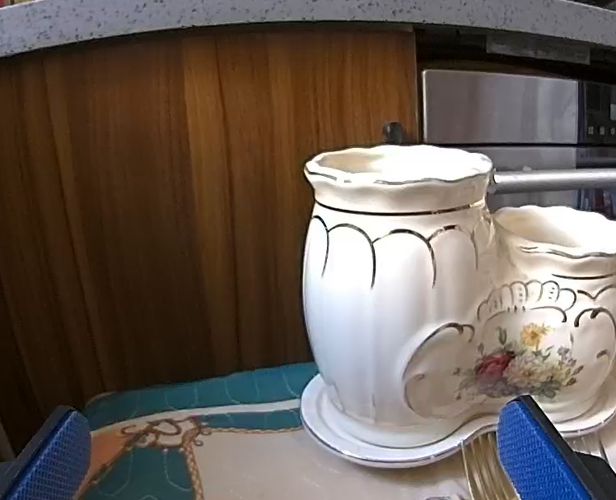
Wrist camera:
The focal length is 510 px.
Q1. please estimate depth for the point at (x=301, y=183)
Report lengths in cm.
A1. 46.2 cm

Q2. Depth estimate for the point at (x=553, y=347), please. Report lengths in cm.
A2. 21.3 cm

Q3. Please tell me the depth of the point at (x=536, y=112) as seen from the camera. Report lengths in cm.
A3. 49.5 cm

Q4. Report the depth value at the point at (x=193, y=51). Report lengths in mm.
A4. 406 mm

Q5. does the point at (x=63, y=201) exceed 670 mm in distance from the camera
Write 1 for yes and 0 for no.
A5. 0

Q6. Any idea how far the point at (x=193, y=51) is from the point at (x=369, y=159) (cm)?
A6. 23.7 cm

